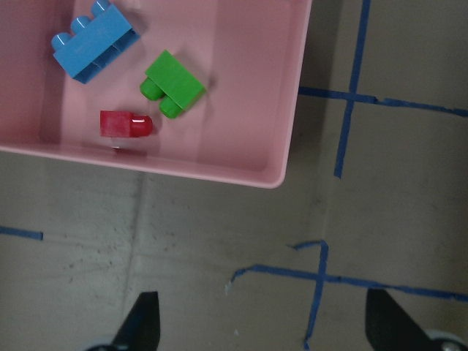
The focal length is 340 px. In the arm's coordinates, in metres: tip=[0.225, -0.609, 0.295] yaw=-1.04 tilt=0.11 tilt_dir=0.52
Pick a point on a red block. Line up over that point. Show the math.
Red block: pixel (118, 123)
Going straight down, the gripper lands at: (245, 218)
Error right in the image ~ -0.150 m
Error up in the image ~ 0.122 m
Image right, in the arm's axes = (cos(yaw), sin(yaw)) = (cos(-1.04), sin(-1.04)) = (0.506, -0.862)
Image up, in the arm's axes = (-sin(yaw), cos(yaw)) = (0.862, 0.506)
Move = error right * image right + error up * image up = -0.150 * (0.506, -0.862) + 0.122 * (0.862, 0.506) = (0.029, 0.191) m
Goal = tip + move = (0.225, -0.609) + (0.029, 0.191) = (0.254, -0.418) m
Length of the move = sqrt(0.029**2 + 0.191**2) = 0.193 m
Lined up before the move (within 0.02 m)? 0.193 >= 0.02, so no
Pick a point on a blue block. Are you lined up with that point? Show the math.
Blue block: pixel (101, 38)
Going straight down, the gripper lands at: (245, 218)
Error right in the image ~ -0.166 m
Error up in the image ~ 0.221 m
Image right, in the arm's axes = (cos(yaw), sin(yaw)) = (cos(-1.04), sin(-1.04)) = (0.506, -0.862)
Image up, in the arm's axes = (-sin(yaw), cos(yaw)) = (0.862, 0.506)
Move = error right * image right + error up * image up = -0.166 * (0.506, -0.862) + 0.221 * (0.862, 0.506) = (0.107, 0.255) m
Goal = tip + move = (0.225, -0.609) + (0.107, 0.255) = (0.332, -0.354) m
Length of the move = sqrt(0.107**2 + 0.255**2) = 0.277 m
Lined up (within 0.02 m)? 0.277 >= 0.02, so no
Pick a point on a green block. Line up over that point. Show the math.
Green block: pixel (170, 80)
Going straight down, the gripper lands at: (245, 218)
Error right in the image ~ -0.086 m
Error up in the image ~ 0.171 m
Image right, in the arm's axes = (cos(yaw), sin(yaw)) = (cos(-1.04), sin(-1.04)) = (0.506, -0.862)
Image up, in the arm's axes = (-sin(yaw), cos(yaw)) = (0.862, 0.506)
Move = error right * image right + error up * image up = -0.086 * (0.506, -0.862) + 0.171 * (0.862, 0.506) = (0.104, 0.161) m
Goal = tip + move = (0.225, -0.609) + (0.104, 0.161) = (0.329, -0.448) m
Length of the move = sqrt(0.104**2 + 0.161**2) = 0.192 m
Lined up before the move (within 0.02 m)? 0.192 >= 0.02, so no
